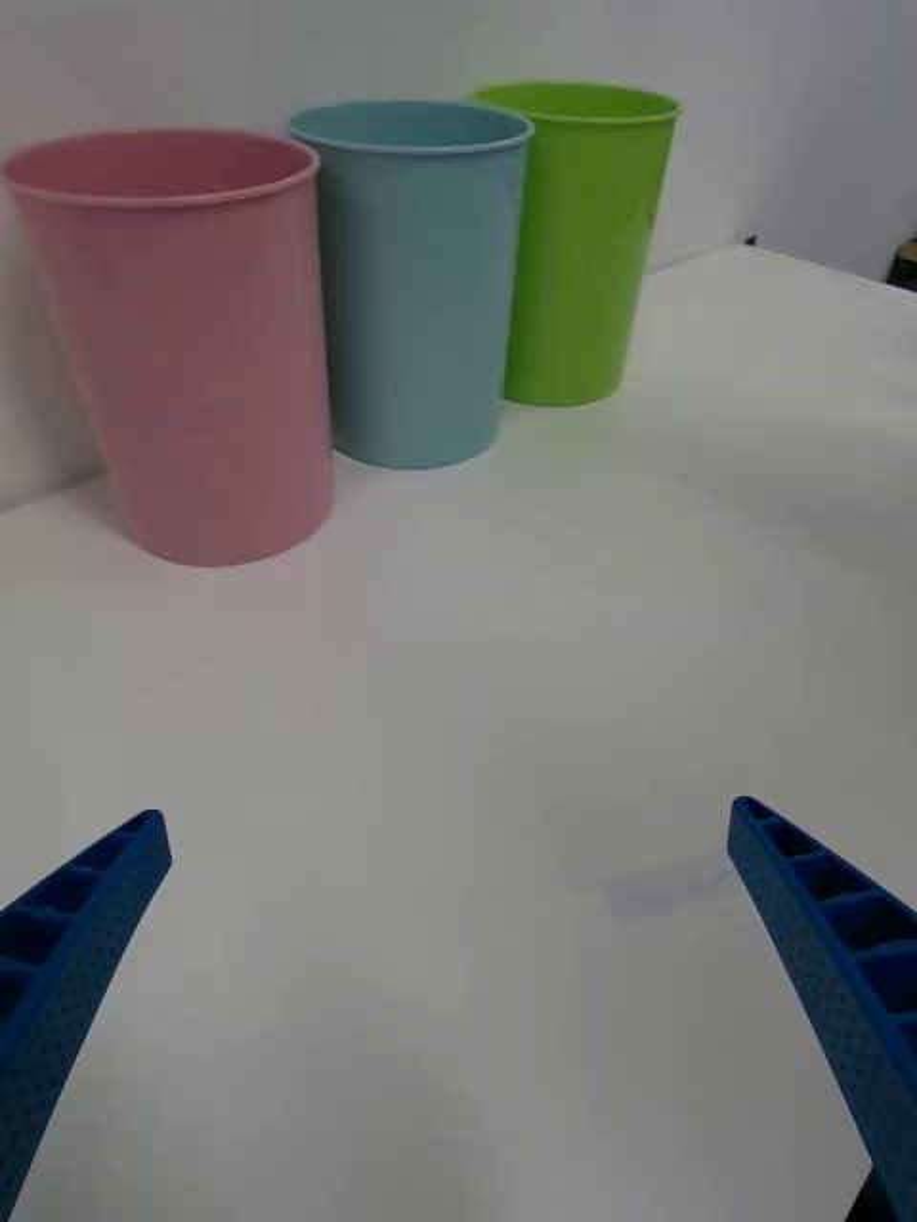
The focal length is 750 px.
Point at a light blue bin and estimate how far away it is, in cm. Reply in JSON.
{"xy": [419, 231], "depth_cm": 46.8}
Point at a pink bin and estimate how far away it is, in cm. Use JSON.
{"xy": [190, 308], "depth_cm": 38.1}
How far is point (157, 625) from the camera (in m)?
0.456
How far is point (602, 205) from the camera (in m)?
0.557
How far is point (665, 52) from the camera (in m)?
0.733
